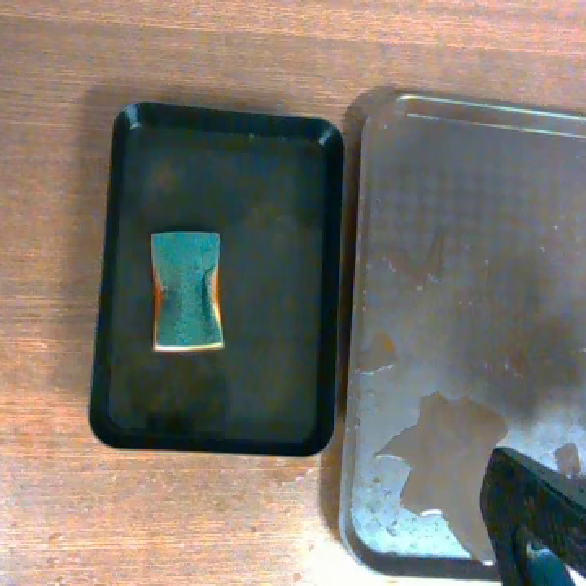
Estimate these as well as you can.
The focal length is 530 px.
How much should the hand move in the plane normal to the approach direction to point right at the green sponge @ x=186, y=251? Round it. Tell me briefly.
It's 0.03m left and 0.08m down.
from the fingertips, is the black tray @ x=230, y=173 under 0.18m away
no
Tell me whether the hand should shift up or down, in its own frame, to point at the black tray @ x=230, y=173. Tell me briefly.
It's down in the gripper's frame.
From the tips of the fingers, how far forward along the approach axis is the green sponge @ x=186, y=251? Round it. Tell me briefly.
The green sponge @ x=186, y=251: 0.32m.
